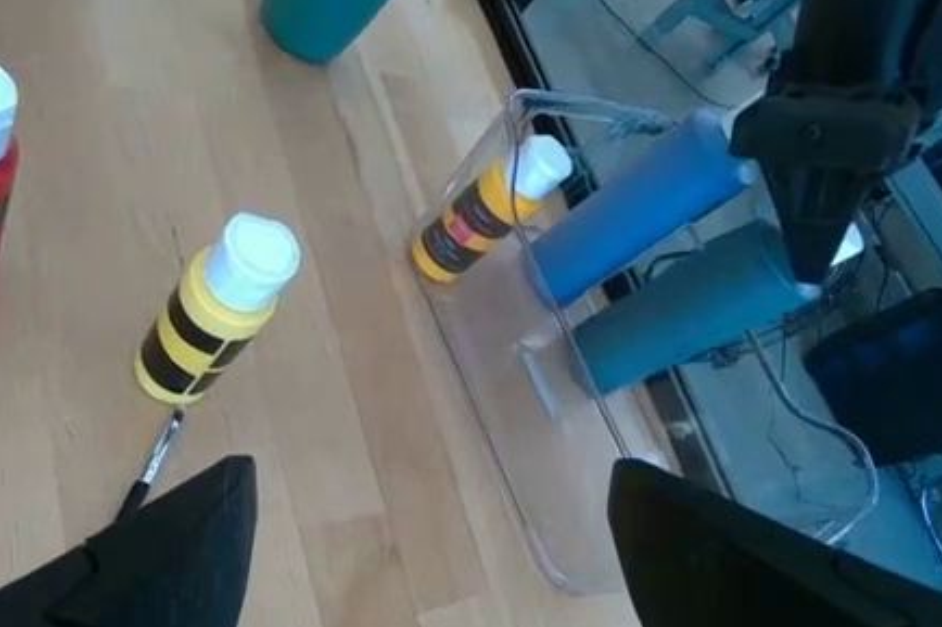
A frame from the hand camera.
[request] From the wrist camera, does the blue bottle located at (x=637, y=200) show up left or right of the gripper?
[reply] right
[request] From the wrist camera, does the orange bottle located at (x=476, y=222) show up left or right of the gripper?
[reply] right
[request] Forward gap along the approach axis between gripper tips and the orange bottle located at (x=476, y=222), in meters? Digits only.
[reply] 0.281
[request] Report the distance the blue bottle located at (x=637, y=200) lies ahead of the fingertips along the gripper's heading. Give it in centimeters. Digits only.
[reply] 31.2
